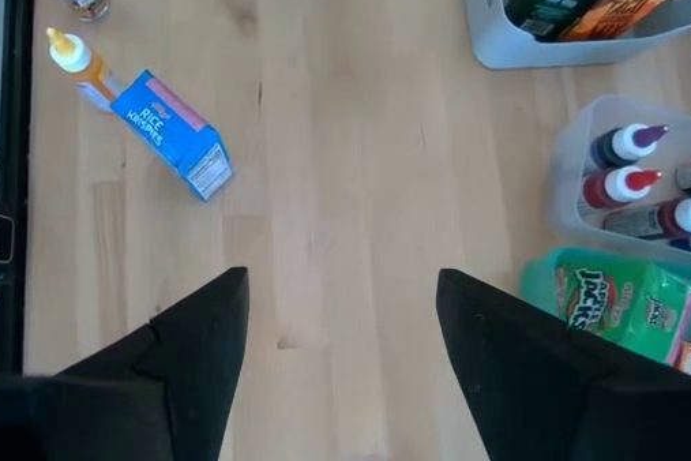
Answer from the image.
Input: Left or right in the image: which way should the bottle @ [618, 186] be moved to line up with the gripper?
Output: left
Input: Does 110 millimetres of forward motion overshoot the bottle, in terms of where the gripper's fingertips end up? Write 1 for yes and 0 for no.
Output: 0
